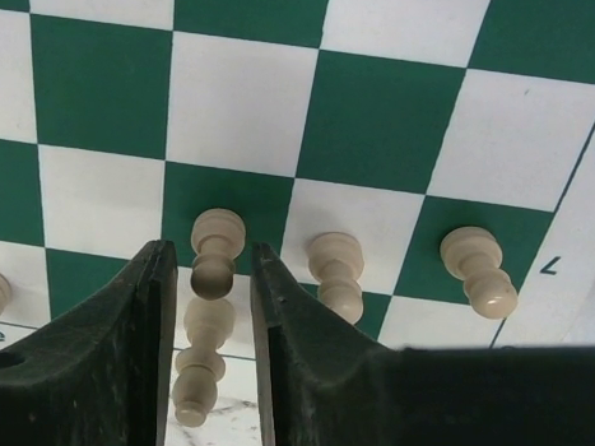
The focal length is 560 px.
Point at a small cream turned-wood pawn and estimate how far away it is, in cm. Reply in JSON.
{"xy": [469, 250], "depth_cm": 15.3}
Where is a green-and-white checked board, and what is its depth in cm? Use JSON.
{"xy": [35, 61], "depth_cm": 14.6}
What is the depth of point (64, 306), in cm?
18.8
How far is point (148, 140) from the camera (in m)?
0.15
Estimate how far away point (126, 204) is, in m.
0.17
